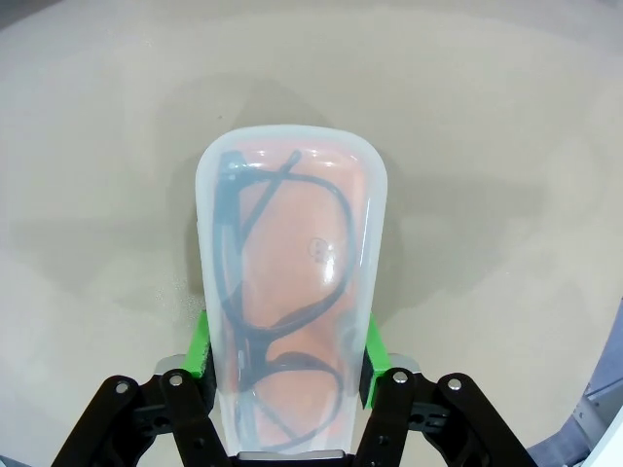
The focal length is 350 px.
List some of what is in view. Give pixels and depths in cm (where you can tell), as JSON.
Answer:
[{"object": "pink glasses case", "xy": [293, 196]}, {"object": "tabletop", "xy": [488, 147], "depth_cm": 13.2}]

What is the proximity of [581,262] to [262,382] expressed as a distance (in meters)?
0.179

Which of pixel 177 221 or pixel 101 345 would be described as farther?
pixel 101 345

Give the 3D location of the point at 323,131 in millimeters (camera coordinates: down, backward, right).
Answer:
(-34, -106, 4)

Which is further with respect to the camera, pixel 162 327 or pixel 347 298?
pixel 162 327

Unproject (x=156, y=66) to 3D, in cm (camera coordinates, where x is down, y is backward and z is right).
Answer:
(-6.6, -11.3, -5.9)

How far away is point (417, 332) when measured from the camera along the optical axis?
0.535ft

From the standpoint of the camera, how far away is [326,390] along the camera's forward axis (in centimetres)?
12.7

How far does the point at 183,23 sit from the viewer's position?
0.354 ft

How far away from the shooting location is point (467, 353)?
17.2 centimetres

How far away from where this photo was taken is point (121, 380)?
9.2 centimetres

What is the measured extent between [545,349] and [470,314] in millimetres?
75

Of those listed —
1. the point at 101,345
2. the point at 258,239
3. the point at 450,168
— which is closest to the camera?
the point at 258,239

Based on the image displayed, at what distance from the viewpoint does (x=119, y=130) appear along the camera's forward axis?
0.121m

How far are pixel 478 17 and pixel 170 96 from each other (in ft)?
0.415

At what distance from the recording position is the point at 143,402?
0.090 m

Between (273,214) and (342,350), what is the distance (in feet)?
0.180

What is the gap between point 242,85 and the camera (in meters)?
0.119
